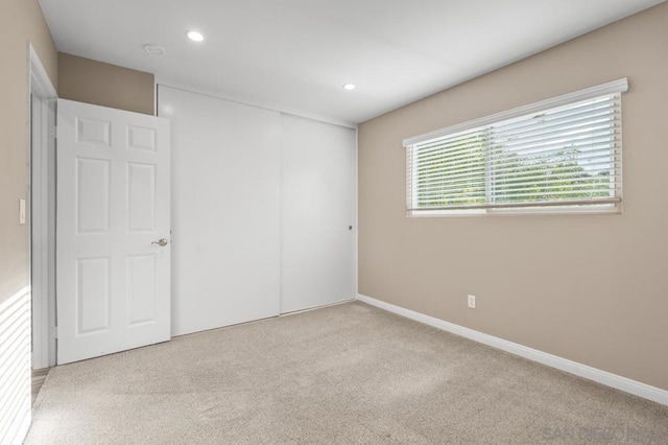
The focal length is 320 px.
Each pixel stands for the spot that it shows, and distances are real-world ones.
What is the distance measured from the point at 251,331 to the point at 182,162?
185cm

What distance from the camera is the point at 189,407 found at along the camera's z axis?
6.54 ft

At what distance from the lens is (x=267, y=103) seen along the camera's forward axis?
12.3ft

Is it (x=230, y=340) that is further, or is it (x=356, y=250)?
(x=356, y=250)

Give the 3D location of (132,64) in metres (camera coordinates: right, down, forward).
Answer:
(-1.78, -1.39, 2.86)

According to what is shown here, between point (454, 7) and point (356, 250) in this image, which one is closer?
point (454, 7)

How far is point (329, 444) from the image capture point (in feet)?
5.49

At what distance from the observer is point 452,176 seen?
3373mm

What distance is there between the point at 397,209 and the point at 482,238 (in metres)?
1.17

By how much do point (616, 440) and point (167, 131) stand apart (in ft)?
12.7

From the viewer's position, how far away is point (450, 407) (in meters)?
2.01

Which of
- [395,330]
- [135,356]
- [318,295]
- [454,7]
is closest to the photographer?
[454,7]

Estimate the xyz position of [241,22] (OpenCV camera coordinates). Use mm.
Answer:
(-640, -1386, 2248)

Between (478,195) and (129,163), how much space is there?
319cm

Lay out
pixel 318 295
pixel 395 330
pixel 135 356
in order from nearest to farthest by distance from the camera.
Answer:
pixel 135 356 → pixel 395 330 → pixel 318 295

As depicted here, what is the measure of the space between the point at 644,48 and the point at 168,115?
3783 mm

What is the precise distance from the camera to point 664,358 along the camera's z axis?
2025 millimetres

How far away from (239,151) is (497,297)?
2.99 meters

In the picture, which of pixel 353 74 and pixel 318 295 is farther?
pixel 318 295

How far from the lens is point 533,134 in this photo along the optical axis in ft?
8.79

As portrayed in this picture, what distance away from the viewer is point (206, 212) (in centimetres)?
337

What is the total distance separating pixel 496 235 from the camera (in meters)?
2.95

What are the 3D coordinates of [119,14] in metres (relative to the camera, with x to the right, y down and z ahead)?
(-1.44, -1.39, 2.17)
